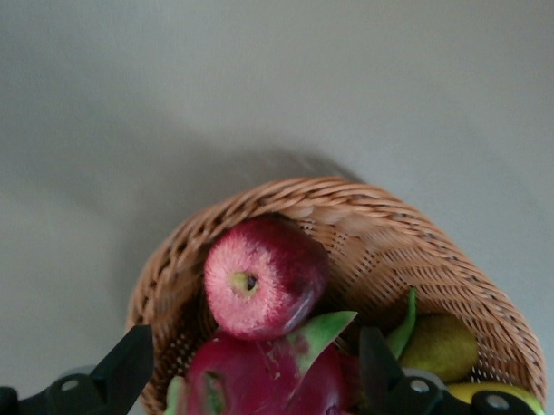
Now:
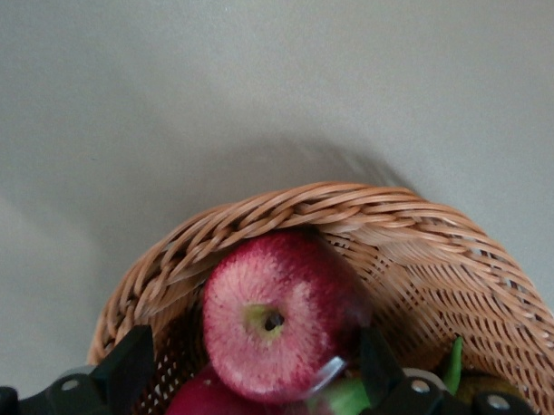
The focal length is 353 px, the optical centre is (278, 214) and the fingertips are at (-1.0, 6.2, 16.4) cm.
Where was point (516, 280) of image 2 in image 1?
[432, 232]
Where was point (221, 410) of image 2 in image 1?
[227, 354]
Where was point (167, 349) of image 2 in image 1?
[182, 328]
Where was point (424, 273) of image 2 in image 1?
[371, 239]
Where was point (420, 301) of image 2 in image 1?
[376, 263]
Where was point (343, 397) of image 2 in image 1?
[311, 329]
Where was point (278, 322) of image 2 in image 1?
[253, 283]
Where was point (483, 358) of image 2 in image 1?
[433, 301]
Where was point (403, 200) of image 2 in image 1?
[335, 185]
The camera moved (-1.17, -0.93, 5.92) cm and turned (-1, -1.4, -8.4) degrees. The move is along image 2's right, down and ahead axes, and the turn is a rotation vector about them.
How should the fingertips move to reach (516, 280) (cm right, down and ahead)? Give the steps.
Same point in image 1: (432, 232)
Lens distortion: small
Without the rotation = (432, 232) rotated by (1, 1.4, 8.4) degrees = (438, 249)
Shift in x = 438 - 516 = -78 px
Pixels from centre = 438 - 278 = 160 px
Depth = (focal length · move right - pixels from centre · move ahead) / shift = (353 · (-1.17) - 160 · 5.92) / (-78) = (-413.01 - 947.2) / (-78) = -1360.21 / (-78) = 17.4 cm
Right of the camera ≈ 11.9 cm
Down from the camera ≈ 3.3 cm
From the fingertips = (right, down, depth) - fingertips = (11.9, 3.3, 17.4) - (-1.0, 6.2, 16.4) = (12.9, -2.9, 1.0) cm
Would the fingertips close on that exact spot? no
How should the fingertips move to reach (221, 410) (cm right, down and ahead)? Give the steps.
Same point in image 1: (227, 354)
Lens distortion: small
Without the rotation = (227, 354) rotated by (1, 1.4, 8.4) degrees = (217, 338)
Shift in y = 338 - 410 = -72 px
Pixels from centre = 338 - 214 = 124 px
Depth = (focal length · move down - pixels from centre · move ahead) / shift = (353 · (-0.93) - 124 · 5.92) / (-72) = (-328.29 - 734.08) / (-72) = -1062.37 / (-72) = 14.8 cm
Right of the camera = (x - centre x) · depth / focal length = (221 - 278) · 14.8 / 353 = -2.4 cm
Down from the camera = (y - centre y) · depth / focal length = (410 - 214) · 14.8 / 353 = 8.2 cm
From the fingertips = (right, down, depth) - fingertips = (-2.4, 8.2, 14.8) - (-1.0, 6.2, 16.4) = (-1.4, 2.0, -1.6) cm
Would the fingertips close on that exact spot? no
